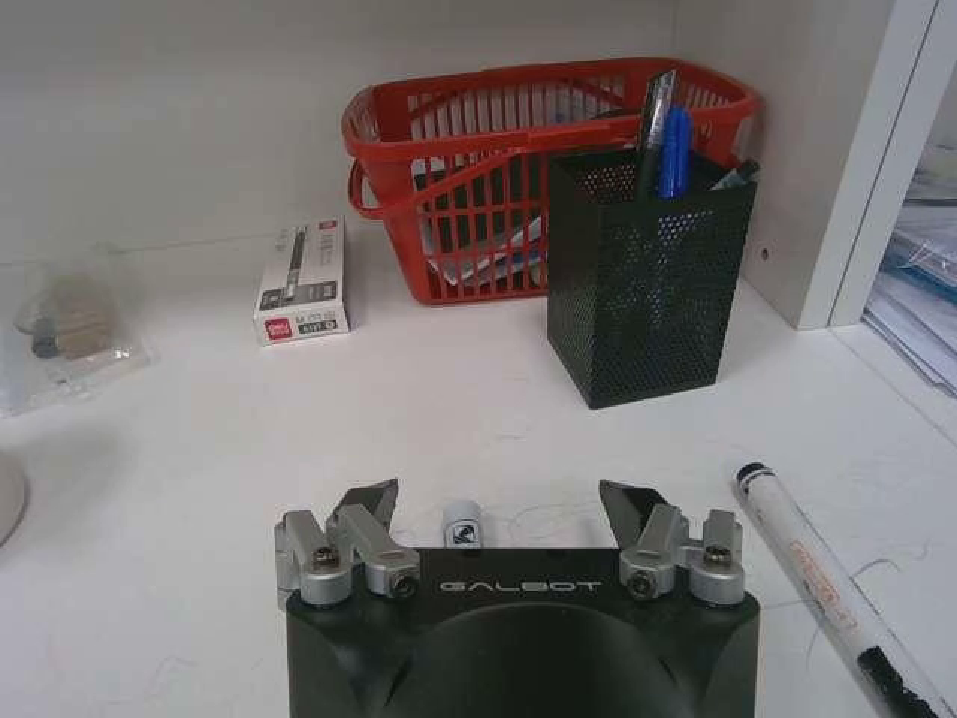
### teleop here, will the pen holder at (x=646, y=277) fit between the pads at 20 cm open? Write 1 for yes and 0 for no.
1

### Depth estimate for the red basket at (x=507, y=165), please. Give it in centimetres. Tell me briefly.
The estimated depth of the red basket at (x=507, y=165) from the camera is 32.4 cm.

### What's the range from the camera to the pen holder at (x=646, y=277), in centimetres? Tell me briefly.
Seen from the camera, the pen holder at (x=646, y=277) lies at a depth of 26.7 cm.

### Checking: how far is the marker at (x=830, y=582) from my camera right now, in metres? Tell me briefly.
In camera coordinates, the marker at (x=830, y=582) has a depth of 0.205 m.

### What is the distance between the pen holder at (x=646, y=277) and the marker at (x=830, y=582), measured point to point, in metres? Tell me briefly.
As the crow flies, the pen holder at (x=646, y=277) to the marker at (x=830, y=582) is 0.140 m.

